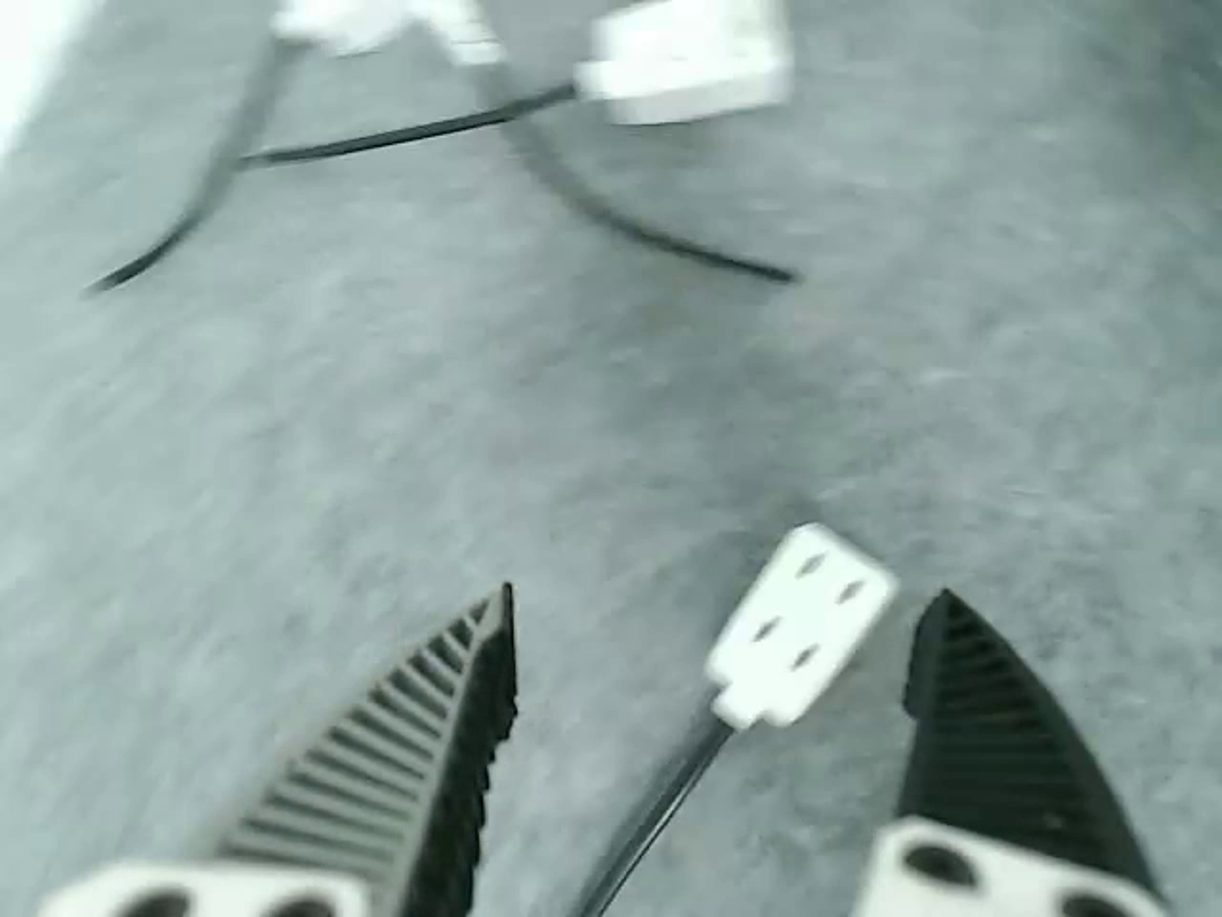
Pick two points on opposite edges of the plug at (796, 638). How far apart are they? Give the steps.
Real size ≈ 3.1 cm
Endpoints: (743, 602), (841, 669)
Size in the image = sqrt((841 - 743)^2 + (669 - 602)^2) = 119 px
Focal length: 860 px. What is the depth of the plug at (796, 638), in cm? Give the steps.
Distance from the camera = focal length * real size / size in the image = 860 * 3.1 / 119 = 22.4 cm
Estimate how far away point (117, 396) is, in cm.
33.1
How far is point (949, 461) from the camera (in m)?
0.247
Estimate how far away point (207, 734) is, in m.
0.301
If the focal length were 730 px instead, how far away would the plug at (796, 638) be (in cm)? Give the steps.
Distance from the camera = focal length * real size / size in the image = 730 * 3.1 / 119 = 19.0 cm
